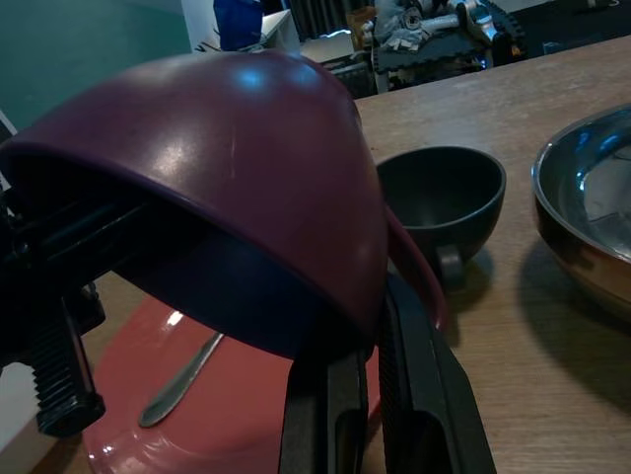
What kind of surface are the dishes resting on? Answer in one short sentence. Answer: They are on a wooden tabletop.
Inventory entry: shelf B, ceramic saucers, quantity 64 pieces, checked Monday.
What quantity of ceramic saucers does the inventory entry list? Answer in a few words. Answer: 64 pieces
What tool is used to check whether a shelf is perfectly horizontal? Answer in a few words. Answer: A spirit level
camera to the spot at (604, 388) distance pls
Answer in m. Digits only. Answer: 0.192
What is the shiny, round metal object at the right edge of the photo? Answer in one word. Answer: Bowl
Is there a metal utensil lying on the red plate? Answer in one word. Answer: Yes
